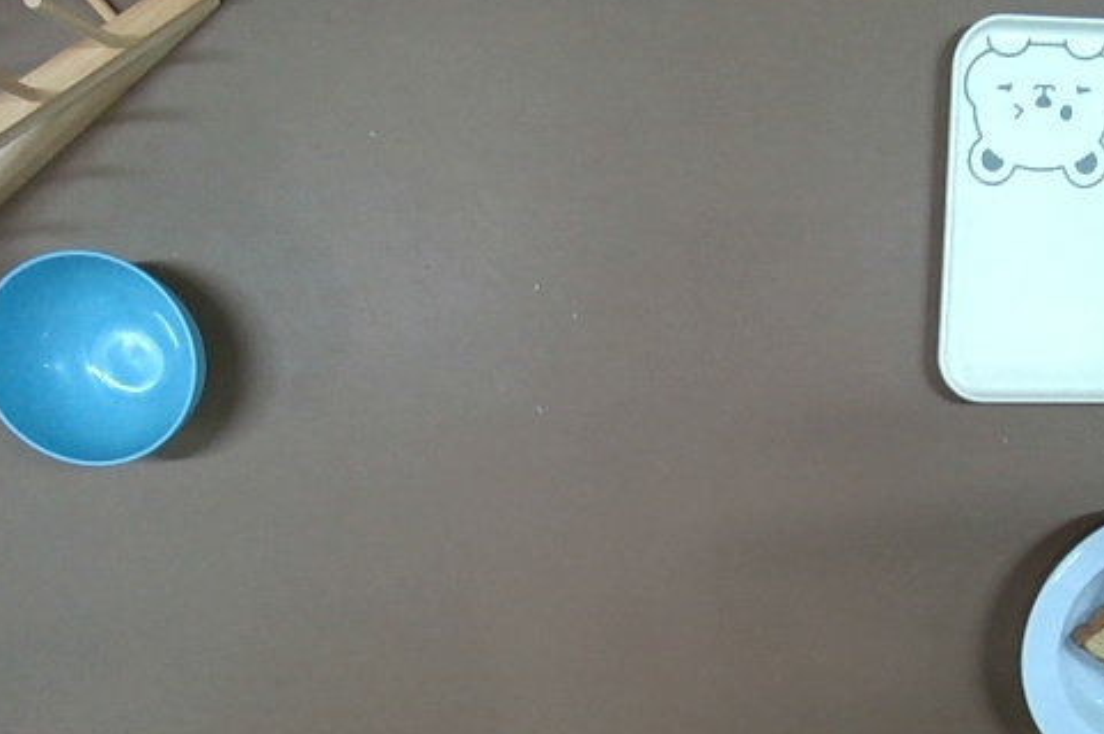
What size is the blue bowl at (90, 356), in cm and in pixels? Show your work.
Physical size ≈ 13.2 cm
Edge pixels: (13, 431), (159, 285)
Apparent size = √((159 - 13)² + (431 - 285)²) = 206 px
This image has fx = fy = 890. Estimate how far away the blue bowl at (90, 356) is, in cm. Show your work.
Distance from the camera = focal length · physical size / apparent size = 890 · 13.2 / 206 = 57.0 cm
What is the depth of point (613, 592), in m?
0.657
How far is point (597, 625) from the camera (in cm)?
65.9
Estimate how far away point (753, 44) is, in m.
0.608
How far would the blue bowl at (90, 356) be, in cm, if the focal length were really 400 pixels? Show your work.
Distance from the camera = focal length · physical size / apparent size = 400 · 13.2 / 206 = 25.6 cm
